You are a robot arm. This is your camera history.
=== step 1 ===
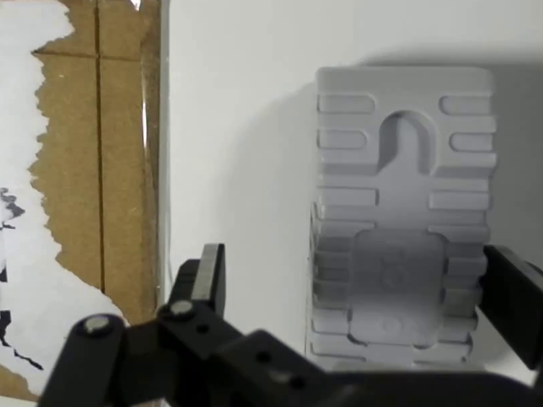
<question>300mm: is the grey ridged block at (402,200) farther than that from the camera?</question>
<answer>No</answer>
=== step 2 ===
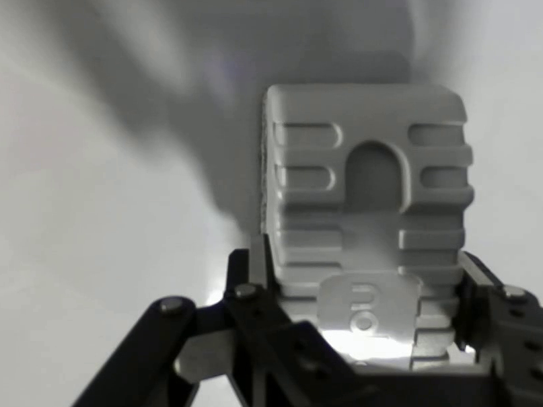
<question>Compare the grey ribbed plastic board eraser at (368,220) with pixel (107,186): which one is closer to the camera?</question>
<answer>The grey ribbed plastic board eraser at (368,220)</answer>
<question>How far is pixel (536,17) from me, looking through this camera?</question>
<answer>170mm</answer>
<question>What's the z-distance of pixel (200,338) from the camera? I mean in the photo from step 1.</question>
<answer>106mm</answer>
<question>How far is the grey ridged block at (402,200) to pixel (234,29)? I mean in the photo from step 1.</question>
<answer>98mm</answer>
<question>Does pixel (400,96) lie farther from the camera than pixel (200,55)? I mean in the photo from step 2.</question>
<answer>No</answer>
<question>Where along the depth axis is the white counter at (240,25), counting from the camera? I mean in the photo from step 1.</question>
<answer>192mm</answer>
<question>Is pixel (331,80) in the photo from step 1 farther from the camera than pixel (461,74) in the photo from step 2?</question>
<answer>No</answer>
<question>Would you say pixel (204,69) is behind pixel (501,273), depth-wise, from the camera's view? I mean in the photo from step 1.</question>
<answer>Yes</answer>
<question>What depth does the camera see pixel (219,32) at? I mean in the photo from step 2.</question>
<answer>160mm</answer>
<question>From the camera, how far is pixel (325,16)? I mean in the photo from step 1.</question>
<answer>187mm</answer>
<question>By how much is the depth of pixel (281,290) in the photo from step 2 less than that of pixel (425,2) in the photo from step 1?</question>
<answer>41mm</answer>
